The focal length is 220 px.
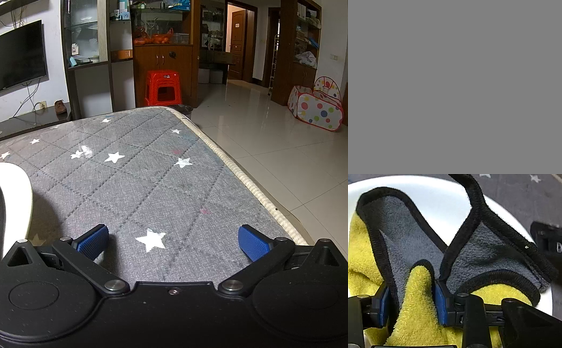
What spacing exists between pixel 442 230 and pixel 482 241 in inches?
2.97

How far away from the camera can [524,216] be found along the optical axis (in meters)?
0.244

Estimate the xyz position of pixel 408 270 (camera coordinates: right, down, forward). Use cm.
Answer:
(-3.0, 0.6, 13.8)

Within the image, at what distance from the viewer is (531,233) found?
220 millimetres

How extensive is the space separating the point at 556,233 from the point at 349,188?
184 millimetres

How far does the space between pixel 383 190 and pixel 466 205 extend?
7.4 cm

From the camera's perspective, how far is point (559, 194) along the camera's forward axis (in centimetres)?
28.5

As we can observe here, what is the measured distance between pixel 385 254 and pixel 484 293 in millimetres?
68

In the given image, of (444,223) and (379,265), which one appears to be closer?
(379,265)

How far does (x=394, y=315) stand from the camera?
0.119 metres

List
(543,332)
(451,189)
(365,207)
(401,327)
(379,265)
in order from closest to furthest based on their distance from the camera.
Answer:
(543,332), (401,327), (379,265), (365,207), (451,189)

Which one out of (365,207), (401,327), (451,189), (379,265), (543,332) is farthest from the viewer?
(451,189)

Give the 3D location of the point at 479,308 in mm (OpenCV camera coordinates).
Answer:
(11, 21, 94)

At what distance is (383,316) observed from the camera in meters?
0.098

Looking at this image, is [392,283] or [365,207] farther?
[365,207]

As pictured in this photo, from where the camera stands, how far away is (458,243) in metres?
0.136

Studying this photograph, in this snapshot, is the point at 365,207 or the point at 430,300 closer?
the point at 430,300

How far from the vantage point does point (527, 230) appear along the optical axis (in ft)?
0.753

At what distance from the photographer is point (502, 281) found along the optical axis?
13.6 cm

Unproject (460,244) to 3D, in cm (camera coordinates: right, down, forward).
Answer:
(0.3, -1.0, 13.6)

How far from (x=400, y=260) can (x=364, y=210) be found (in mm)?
51

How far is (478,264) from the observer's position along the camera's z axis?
13.8 centimetres

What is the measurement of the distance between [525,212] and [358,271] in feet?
0.650
